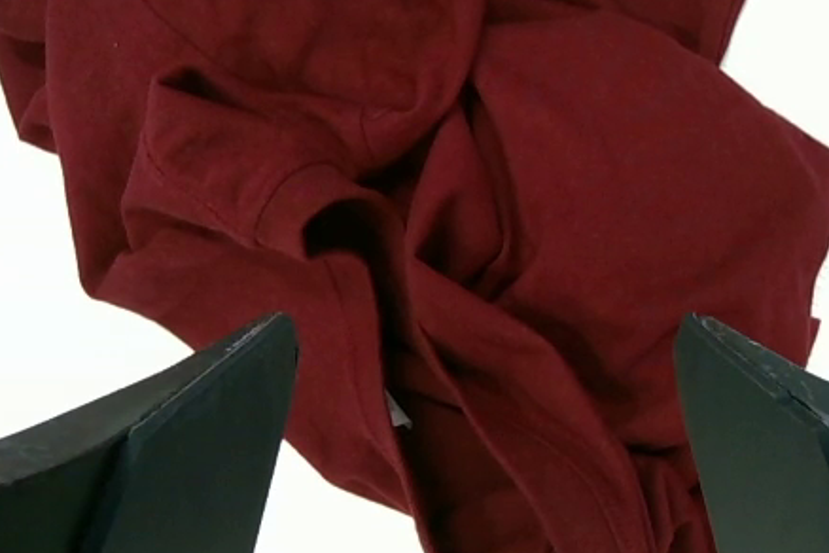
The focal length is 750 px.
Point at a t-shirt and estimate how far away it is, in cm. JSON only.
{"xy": [451, 152], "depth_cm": 26.2}
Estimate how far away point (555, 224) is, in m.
0.256
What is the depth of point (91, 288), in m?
0.290
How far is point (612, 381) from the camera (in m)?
0.258
